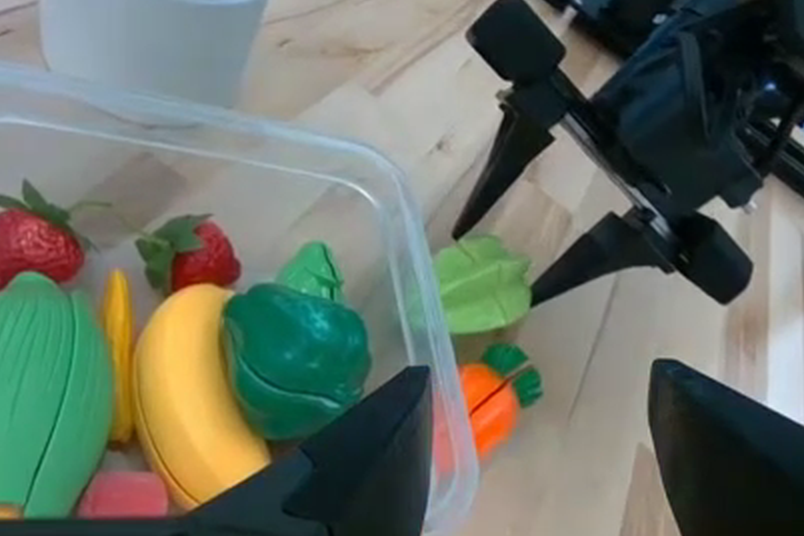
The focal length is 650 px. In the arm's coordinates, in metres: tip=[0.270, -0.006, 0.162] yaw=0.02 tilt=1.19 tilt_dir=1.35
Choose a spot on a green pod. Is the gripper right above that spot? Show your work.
Green pod: at (7, 423)
Where the gripper would land: below the image
Error right in the image: about -0.086 m
Error up in the image: about 0.029 m
Image right, in the arm's axes = (cos(yaw), sin(yaw)) = (cos(0.02), sin(0.02)) = (1.000, 0.020)
Image up, in the arm's axes = (-sin(yaw), cos(yaw)) = (-0.020, 1.000)
Move = error right * image right + error up * image up = -0.086 * (1.000, 0.020) + 0.029 * (-0.020, 1.000) = (-0.087, 0.027) m
New position = tip + move = (0.270, -0.006) + (-0.087, 0.027) = (0.183, 0.021) m
Length of the move = sqrt((-0.087)^2 + 0.027^2) = 0.091 m
Lined up (within 0.02 m)? 0.091 >= 0.02, so no
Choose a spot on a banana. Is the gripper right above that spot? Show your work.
Banana: at (203, 449)
Where the gripper would land: below the image
Error right in the image: about -0.035 m
Error up in the image: about 0.042 m
Image right, in the arm's axes = (cos(yaw), sin(yaw)) = (cos(0.02), sin(0.02)) = (1.000, 0.020)
Image up, in the arm's axes = (-sin(yaw), cos(yaw)) = (-0.020, 1.000)
Move = error right * image right + error up * image up = -0.035 * (1.000, 0.020) + 0.042 * (-0.020, 1.000) = (-0.036, 0.041) m
New position = tip + move = (0.270, -0.006) + (-0.036, 0.041) = (0.234, 0.035) m
Length of the move = sqrt((-0.036)^2 + 0.041^2) = 0.055 m
Lined up (within 0.02 m)? 0.055 >= 0.02, so no
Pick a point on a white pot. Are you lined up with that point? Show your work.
White pot: at (141, 35)
Where the gripper would land: below the image
Error right in the image: about -0.117 m
Error up in the image: about 0.206 m
Image right, in the arm's axes = (cos(yaw), sin(yaw)) = (cos(0.02), sin(0.02)) = (1.000, 0.020)
Image up, in the arm's axes = (-sin(yaw), cos(yaw)) = (-0.020, 1.000)
Move = error right * image right + error up * image up = -0.117 * (1.000, 0.020) + 0.206 * (-0.020, 1.000) = (-0.121, 0.204) m
New position = tip + move = (0.270, -0.006) + (-0.121, 0.204) = (0.149, 0.198) m
Length of the move = sqrt((-0.121)^2 + 0.204^2) = 0.237 m
Lined up (within 0.02 m)? 0.237 >= 0.02, so no
